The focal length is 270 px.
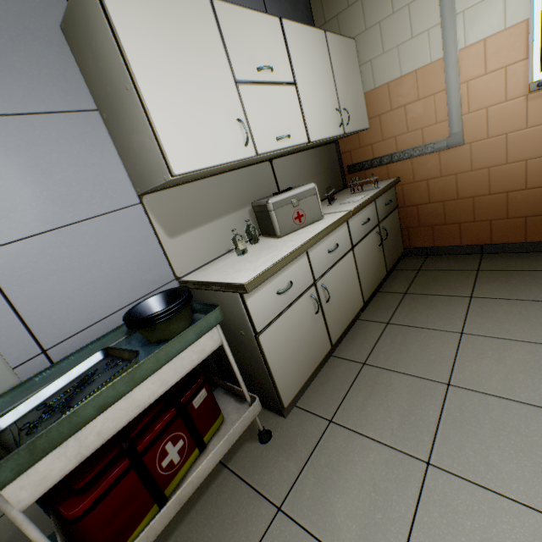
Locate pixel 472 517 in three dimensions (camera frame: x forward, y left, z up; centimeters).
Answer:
(102, -76, -93)

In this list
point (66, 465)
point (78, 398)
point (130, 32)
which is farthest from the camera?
point (130, 32)

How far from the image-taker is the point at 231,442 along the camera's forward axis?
1318 millimetres

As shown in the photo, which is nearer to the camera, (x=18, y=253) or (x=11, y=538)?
(x=18, y=253)

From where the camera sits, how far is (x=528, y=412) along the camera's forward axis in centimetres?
130

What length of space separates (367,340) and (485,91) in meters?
2.32

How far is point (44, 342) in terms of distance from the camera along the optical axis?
1.25m

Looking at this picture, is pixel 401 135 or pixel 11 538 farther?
pixel 401 135

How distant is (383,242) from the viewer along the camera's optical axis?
2.72 metres

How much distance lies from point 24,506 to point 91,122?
1.57m

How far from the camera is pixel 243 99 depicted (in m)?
1.56

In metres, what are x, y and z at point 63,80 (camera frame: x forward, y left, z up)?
(1.29, 0.99, 0.90)

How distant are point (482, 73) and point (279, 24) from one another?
1758 millimetres

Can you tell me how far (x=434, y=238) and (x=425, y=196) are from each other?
48 cm

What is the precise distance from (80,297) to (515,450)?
83.2 inches

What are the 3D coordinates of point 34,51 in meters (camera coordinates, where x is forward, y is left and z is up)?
(1.21, 1.06, 0.98)

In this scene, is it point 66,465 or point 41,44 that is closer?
point 66,465

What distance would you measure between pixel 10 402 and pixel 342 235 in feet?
6.81

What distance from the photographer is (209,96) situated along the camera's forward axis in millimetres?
1395

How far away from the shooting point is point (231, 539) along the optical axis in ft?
3.90

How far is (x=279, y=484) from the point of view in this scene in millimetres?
1335

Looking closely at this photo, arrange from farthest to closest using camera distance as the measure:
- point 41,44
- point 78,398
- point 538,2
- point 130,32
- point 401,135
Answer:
point 401,135 → point 538,2 → point 41,44 → point 130,32 → point 78,398

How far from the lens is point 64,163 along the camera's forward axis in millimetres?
1296
